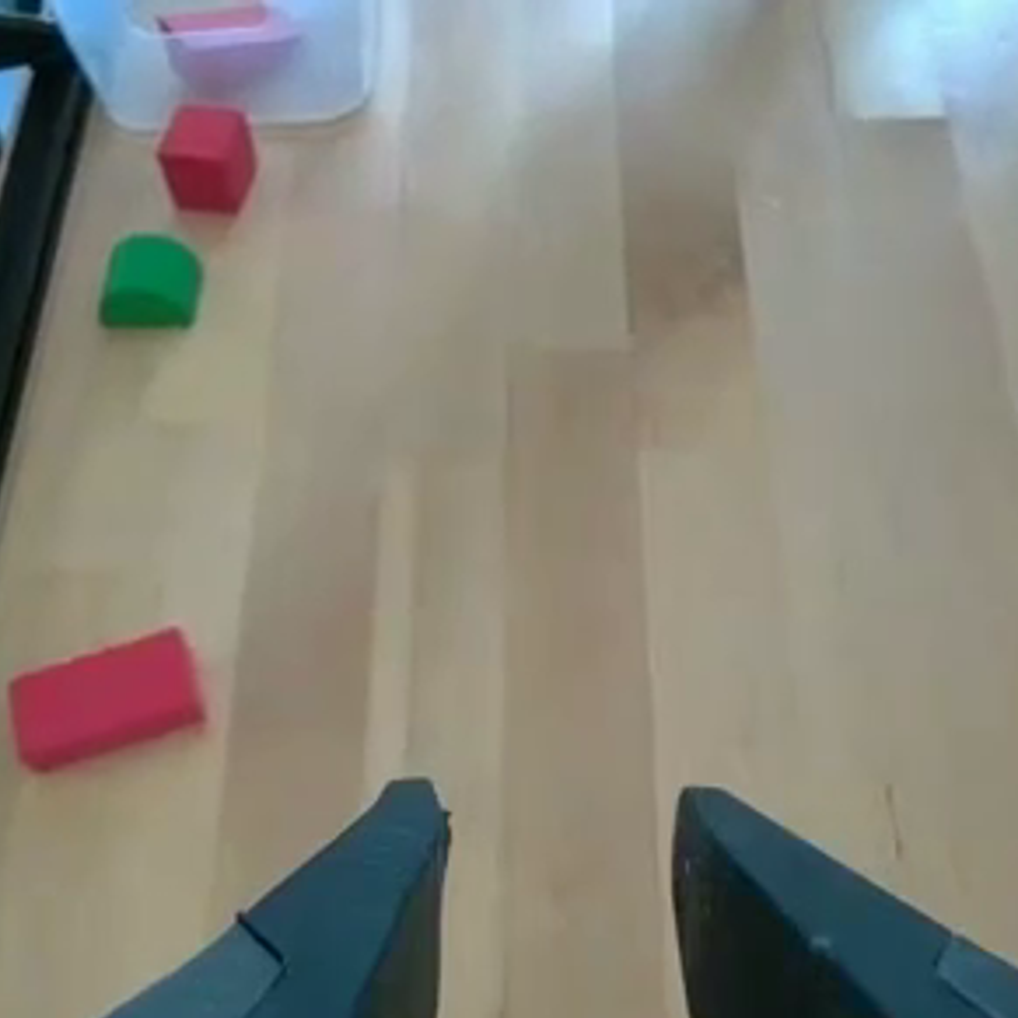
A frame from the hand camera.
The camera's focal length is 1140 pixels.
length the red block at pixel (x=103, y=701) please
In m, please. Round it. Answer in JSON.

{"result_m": 0.06}

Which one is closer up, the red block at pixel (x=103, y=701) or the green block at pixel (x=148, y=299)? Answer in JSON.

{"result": "red block"}

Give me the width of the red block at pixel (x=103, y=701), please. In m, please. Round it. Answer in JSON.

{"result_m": 0.03}

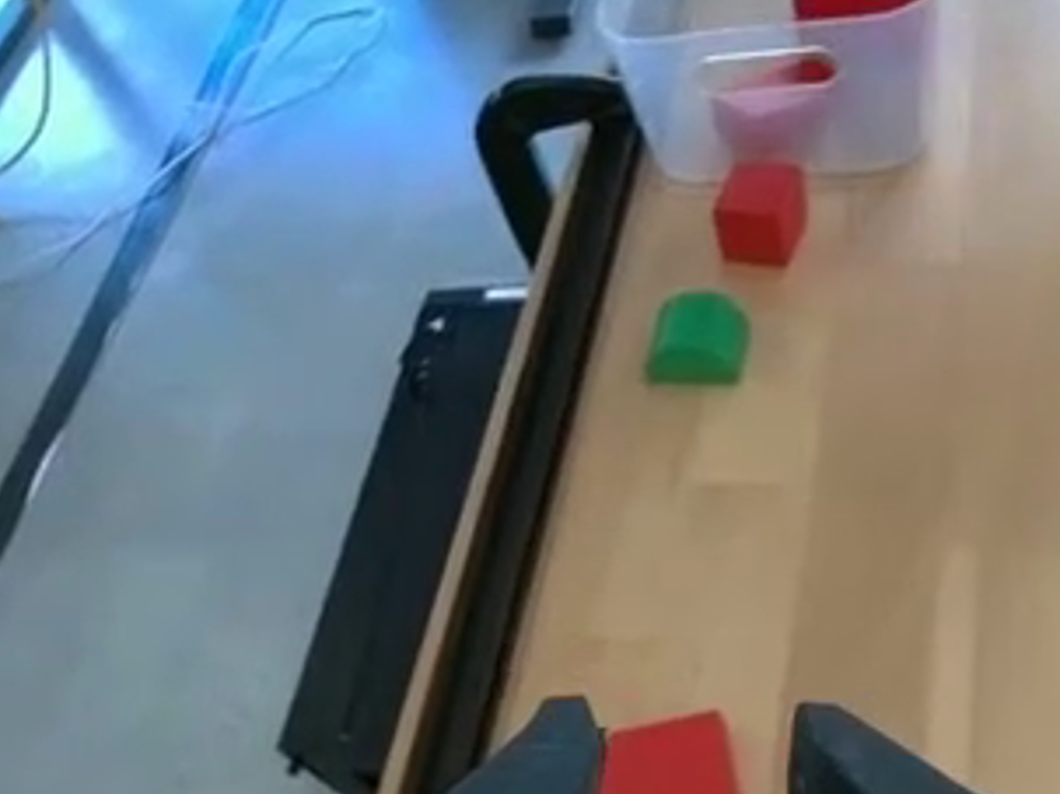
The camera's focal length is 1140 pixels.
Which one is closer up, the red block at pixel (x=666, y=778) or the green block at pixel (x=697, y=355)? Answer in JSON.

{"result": "red block"}

